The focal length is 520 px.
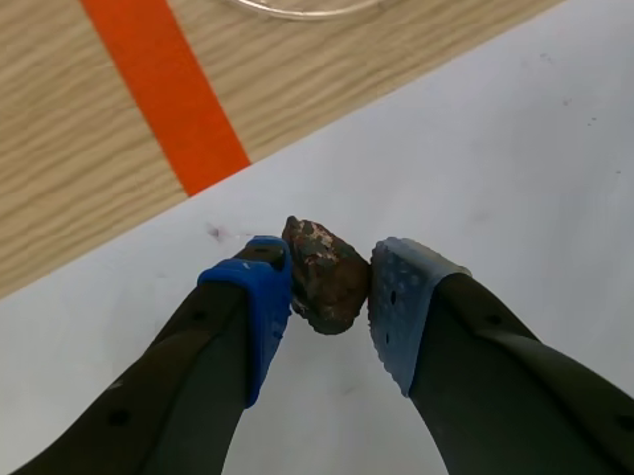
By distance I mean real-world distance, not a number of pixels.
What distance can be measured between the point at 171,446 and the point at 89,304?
84mm

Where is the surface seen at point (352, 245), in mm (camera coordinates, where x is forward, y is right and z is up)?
(151, 10, -2)

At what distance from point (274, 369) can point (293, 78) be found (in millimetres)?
84

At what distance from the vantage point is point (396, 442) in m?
0.164

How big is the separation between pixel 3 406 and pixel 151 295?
5.8cm

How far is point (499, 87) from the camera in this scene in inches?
5.78

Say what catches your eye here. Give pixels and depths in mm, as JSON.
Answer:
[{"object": "brown mineral", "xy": [324, 277], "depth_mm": 141}]

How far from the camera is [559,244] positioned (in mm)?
157

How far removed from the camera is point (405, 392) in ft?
0.432

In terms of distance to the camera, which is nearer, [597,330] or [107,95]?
[107,95]

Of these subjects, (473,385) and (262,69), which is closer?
(473,385)

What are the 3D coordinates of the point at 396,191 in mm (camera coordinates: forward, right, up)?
(149, 22, 13)

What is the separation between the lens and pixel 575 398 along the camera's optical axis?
3.03 inches

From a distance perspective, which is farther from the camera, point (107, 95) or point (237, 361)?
point (107, 95)

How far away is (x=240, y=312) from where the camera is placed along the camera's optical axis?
109mm

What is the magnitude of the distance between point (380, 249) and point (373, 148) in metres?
0.028

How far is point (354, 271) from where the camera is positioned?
0.469 feet

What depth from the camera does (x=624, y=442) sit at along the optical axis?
2.69 inches
